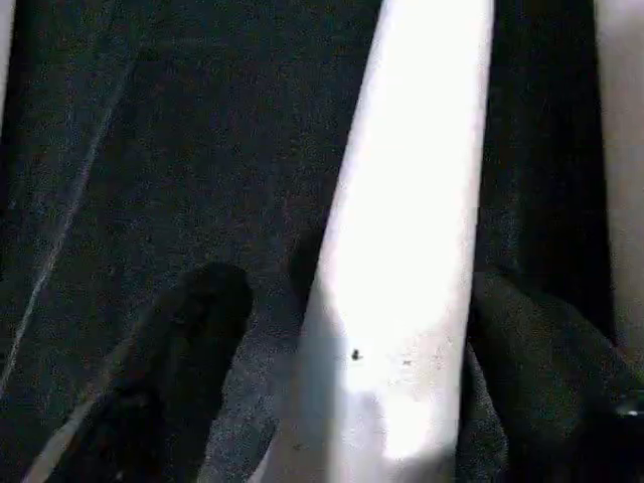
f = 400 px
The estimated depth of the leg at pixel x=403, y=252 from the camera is 8.3 cm.
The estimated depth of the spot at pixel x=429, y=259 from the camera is 8.3 cm.
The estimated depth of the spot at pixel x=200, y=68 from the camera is 17.0 cm.
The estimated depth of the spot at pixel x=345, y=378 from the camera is 7.6 cm.
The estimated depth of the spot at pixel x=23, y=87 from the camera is 17.6 cm.
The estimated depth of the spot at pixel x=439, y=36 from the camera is 10.1 cm.
